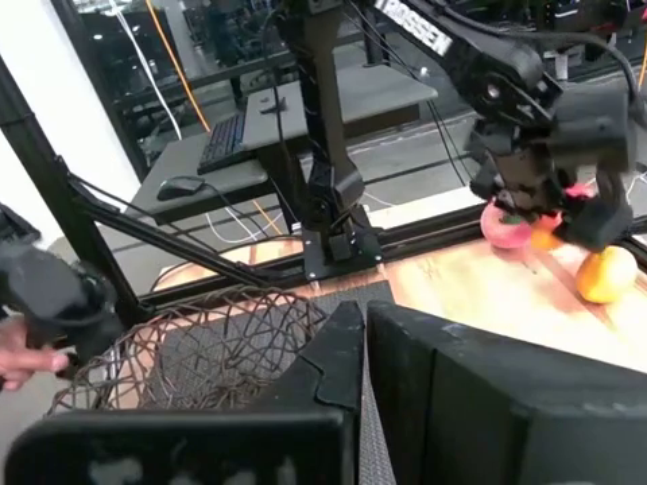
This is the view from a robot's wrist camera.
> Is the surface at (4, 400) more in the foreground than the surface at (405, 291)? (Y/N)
N
